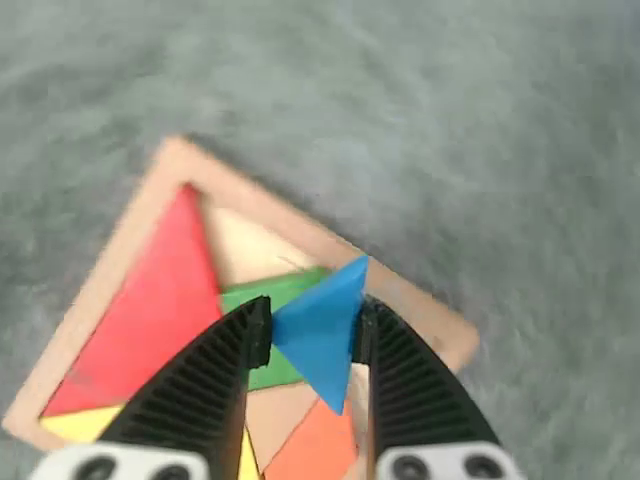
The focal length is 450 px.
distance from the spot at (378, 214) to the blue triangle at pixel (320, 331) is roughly 5.2 cm
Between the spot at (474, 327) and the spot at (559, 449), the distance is 6.7 cm.
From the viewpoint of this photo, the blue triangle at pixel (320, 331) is 12.5 cm away.
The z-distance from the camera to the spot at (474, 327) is 17.0 cm.
